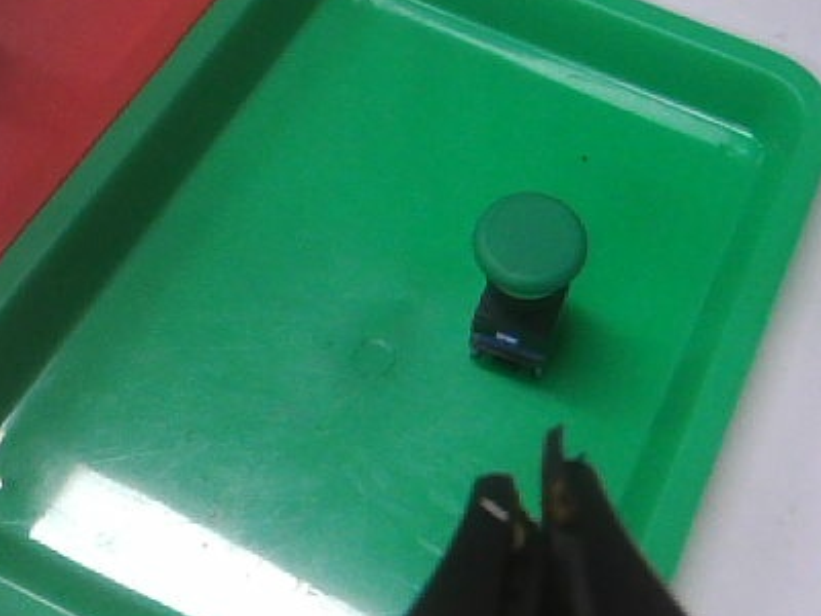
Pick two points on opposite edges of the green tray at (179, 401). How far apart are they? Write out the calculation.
True size ≈ 25.7 cm
Edges: (74, 176), (698, 503)
Apparent size = √((698 − 74)² + (503 − 176)²) = 704 px
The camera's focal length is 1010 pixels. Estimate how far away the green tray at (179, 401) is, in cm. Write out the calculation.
Distance from the camera = focal length × true size ÷ apparent size = 1010 × 25.7 ÷ 704 = 36.9 cm
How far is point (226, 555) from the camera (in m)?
0.346
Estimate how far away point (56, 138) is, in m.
0.418
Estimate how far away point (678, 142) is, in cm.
44.7
